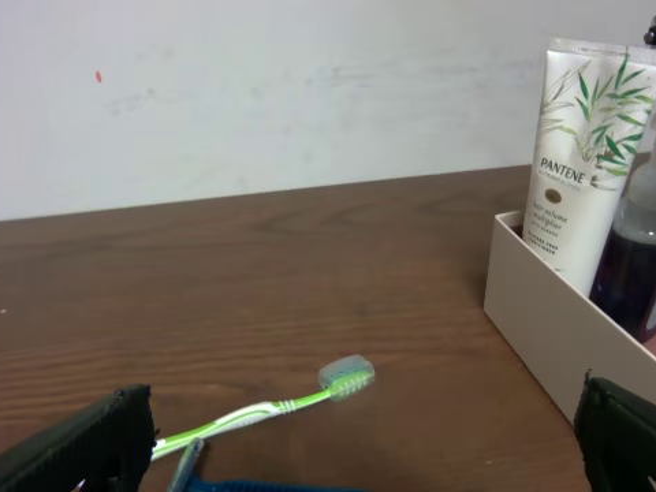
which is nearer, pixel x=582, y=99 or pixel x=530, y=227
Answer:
pixel x=582, y=99
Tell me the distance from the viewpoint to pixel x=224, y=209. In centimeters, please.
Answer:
59 cm
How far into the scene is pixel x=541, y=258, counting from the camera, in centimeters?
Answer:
27 cm
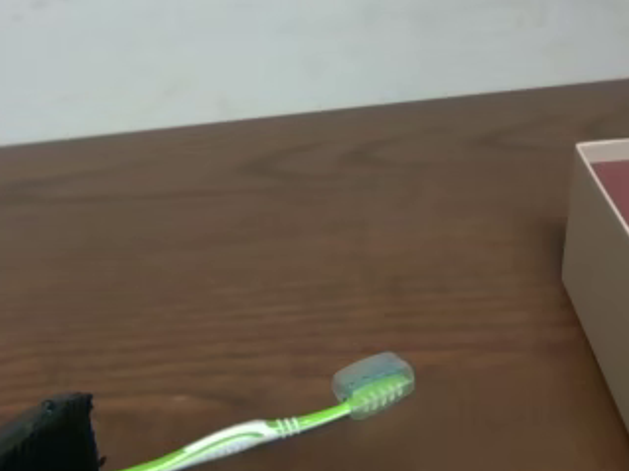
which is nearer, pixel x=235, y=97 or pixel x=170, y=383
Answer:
pixel x=170, y=383
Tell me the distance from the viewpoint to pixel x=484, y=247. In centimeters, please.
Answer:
42 cm
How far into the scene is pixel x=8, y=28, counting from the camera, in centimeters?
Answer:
57 cm
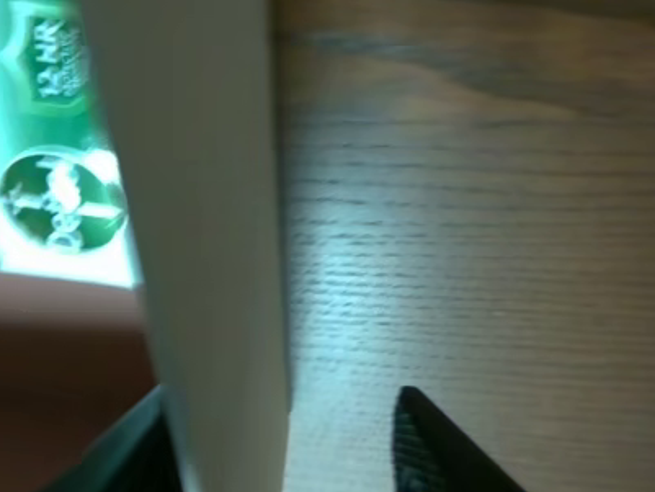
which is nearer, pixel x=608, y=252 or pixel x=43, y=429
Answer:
pixel x=608, y=252
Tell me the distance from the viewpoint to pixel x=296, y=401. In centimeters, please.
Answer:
20 cm
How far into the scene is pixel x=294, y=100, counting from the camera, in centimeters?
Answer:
13 cm
